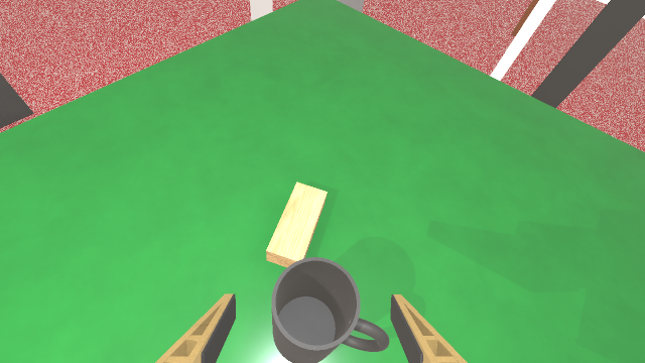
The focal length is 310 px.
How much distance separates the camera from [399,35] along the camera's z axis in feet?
2.28

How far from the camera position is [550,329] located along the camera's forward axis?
35.2 cm

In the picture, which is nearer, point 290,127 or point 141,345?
point 141,345

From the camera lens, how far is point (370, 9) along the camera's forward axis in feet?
8.19

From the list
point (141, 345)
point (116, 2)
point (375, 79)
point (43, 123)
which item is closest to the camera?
point (141, 345)

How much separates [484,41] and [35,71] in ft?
9.63

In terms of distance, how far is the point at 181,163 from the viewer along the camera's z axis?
0.42 meters

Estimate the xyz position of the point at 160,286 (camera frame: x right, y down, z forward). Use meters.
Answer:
(-0.172, 0.112, 0.328)

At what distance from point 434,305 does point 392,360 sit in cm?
8.0

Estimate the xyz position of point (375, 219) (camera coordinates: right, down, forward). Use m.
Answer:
(0.070, 0.050, 0.408)

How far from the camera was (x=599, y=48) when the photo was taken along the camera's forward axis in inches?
64.33

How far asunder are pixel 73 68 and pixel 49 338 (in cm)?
193.0

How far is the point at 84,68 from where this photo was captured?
5.542ft

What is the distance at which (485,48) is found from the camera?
2353 millimetres

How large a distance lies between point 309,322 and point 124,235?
23.3 cm

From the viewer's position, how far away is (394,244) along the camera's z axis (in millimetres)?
390

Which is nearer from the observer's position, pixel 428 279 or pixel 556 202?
pixel 428 279
